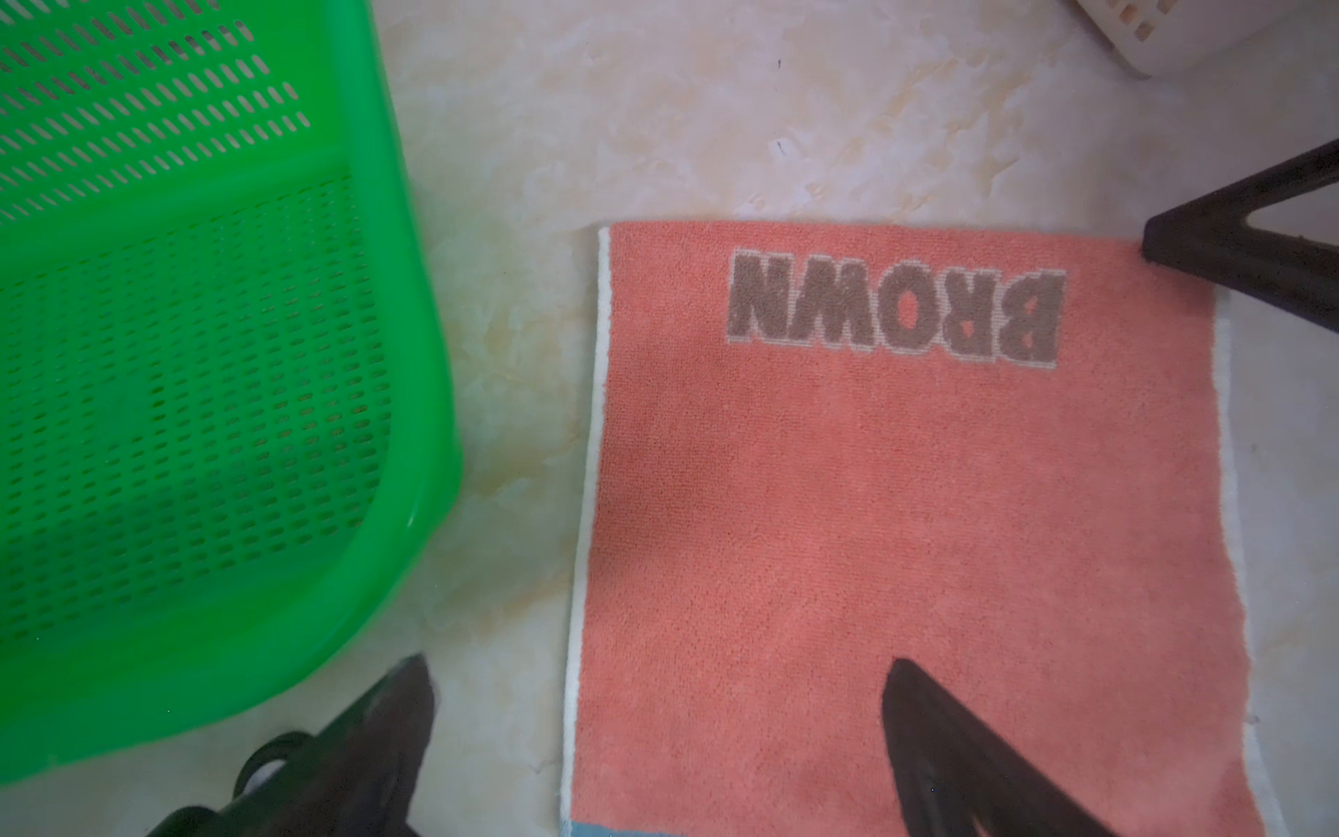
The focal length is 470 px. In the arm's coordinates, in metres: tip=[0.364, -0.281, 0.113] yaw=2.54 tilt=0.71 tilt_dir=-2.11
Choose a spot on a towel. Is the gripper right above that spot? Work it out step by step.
Towel: pixel (909, 440)
Spot straight below the gripper: (661, 611)
Error right in the image: about 0.109 m
Error up in the image: about 0.066 m
Image right, in the arm's axes = (cos(yaw), sin(yaw)) = (cos(2.54), sin(2.54)) = (-0.824, 0.566)
Image up, in the arm's axes = (-sin(yaw), cos(yaw)) = (-0.566, -0.824)
Move = error right * image right + error up * image up = 0.109 * (-0.824, 0.566) + 0.066 * (-0.566, -0.824) = (-0.127, 0.007) m
New position = tip + move = (0.364, -0.281) + (-0.127, 0.007) = (0.237, -0.274) m
Distance to move = sqrt((-0.127)^2 + 0.007^2) = 0.127 m
Lined up (within 0.02 m)? 0.127 >= 0.02, so no
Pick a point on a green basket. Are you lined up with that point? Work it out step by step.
Green basket: pixel (230, 451)
Spot straight below the gripper: (661, 611)
Error right in the image: about -0.198 m
Error up in the image: about 0.066 m
Image right, in the arm's axes = (cos(yaw), sin(yaw)) = (cos(2.54), sin(2.54)) = (-0.824, 0.566)
Image up, in the arm's axes = (-sin(yaw), cos(yaw)) = (-0.566, -0.824)
Move = error right * image right + error up * image up = -0.198 * (-0.824, 0.566) + 0.066 * (-0.566, -0.824) = (0.126, -0.166) m
New position = tip + move = (0.364, -0.281) + (0.126, -0.166) = (0.490, -0.447) m
Distance to move = sqrt(0.126^2 + (-0.166)^2) = 0.208 m
Lined up (within 0.02 m)? 0.208 >= 0.02, so no
